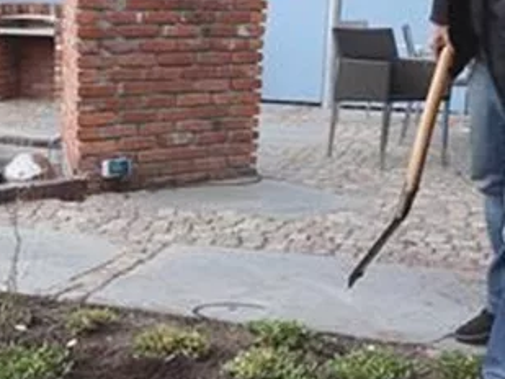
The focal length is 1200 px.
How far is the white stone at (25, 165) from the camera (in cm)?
625.0
